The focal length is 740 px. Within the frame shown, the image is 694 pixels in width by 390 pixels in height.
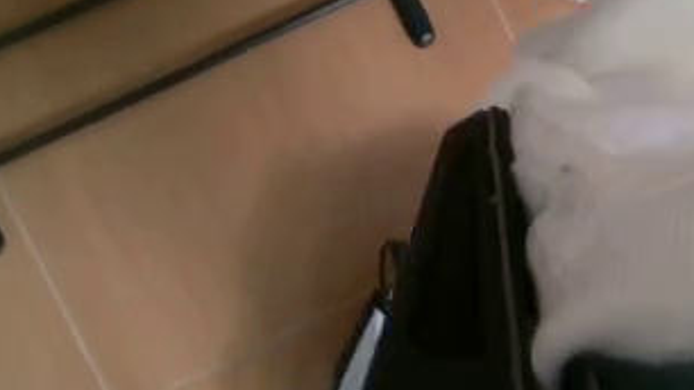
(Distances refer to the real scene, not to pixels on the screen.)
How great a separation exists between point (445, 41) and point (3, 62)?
701 mm

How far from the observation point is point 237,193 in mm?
1254

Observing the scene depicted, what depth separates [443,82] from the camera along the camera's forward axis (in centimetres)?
124.1

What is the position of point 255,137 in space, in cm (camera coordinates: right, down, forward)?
(-14.5, -9.6, 125.1)

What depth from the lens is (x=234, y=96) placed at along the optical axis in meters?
1.251

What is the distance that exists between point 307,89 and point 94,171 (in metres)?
0.360

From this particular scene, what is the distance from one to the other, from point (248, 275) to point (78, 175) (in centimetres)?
31.0

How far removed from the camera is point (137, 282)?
4.133ft

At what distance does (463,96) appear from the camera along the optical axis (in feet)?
4.053

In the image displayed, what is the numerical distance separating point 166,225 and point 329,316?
299 millimetres

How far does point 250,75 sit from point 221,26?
0.304 feet

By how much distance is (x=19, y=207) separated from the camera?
4.147 feet

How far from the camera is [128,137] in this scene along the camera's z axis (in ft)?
4.126

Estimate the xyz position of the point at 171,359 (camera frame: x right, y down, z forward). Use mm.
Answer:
(-274, 260, 1259)

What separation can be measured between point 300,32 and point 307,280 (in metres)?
0.405

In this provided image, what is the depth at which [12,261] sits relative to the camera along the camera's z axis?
126.4 cm

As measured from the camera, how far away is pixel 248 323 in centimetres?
125.5

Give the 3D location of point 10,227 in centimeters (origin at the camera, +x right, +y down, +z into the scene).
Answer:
(-52.0, 4.9, 126.4)
